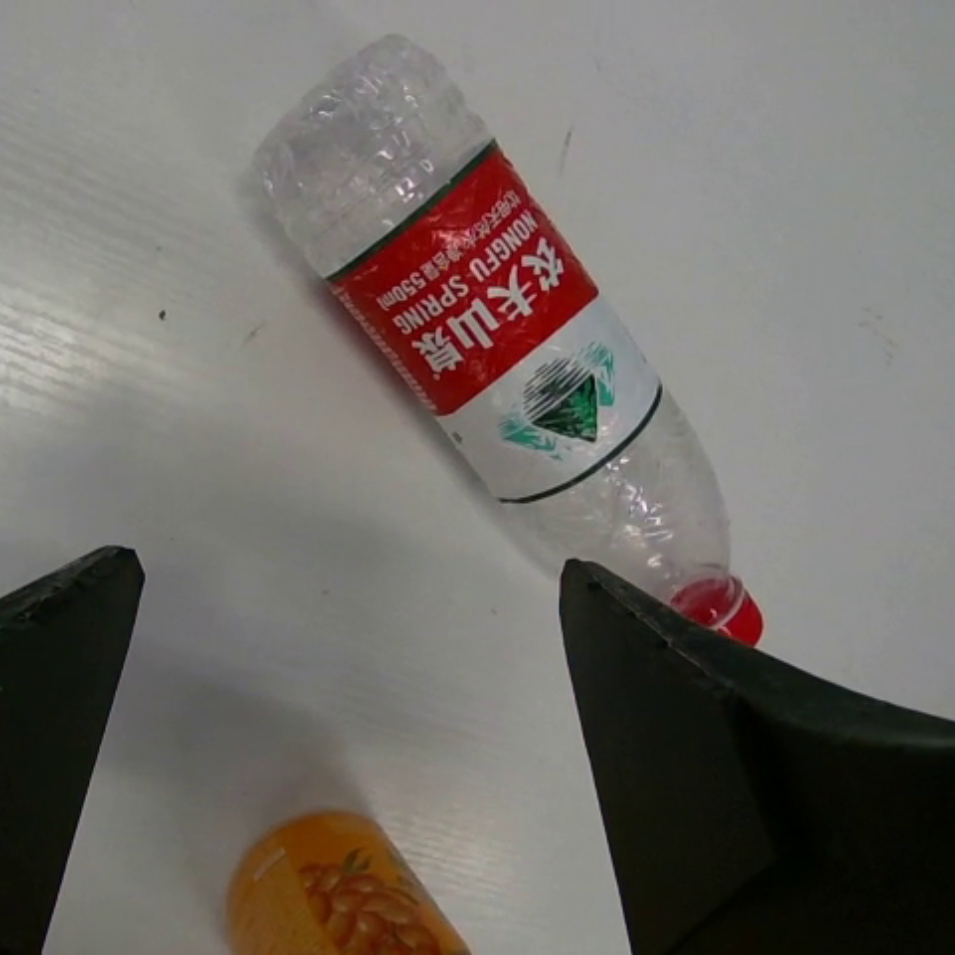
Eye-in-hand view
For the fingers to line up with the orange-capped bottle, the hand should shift 8 mm left.
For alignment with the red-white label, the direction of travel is right.
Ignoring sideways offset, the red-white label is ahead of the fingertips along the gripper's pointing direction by 86 mm.
